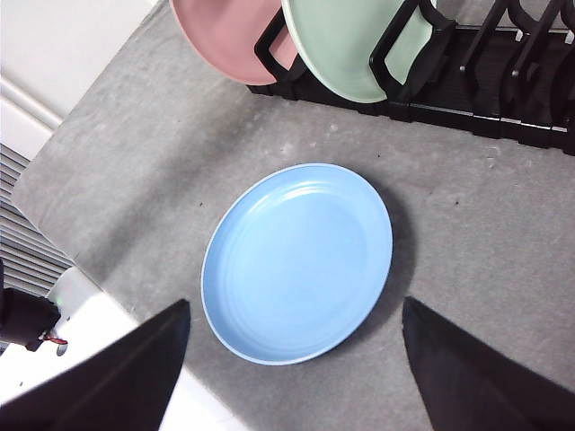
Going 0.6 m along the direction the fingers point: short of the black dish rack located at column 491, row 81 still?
No
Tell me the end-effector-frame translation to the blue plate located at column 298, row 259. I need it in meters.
0.004 right / 0.111 down / 0.245 forward
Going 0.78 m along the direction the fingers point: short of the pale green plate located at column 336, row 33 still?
No
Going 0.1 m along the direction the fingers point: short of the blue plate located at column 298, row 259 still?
Yes
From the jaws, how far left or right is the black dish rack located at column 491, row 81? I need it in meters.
0.180 right
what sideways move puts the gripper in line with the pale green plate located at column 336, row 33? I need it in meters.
0.039 right
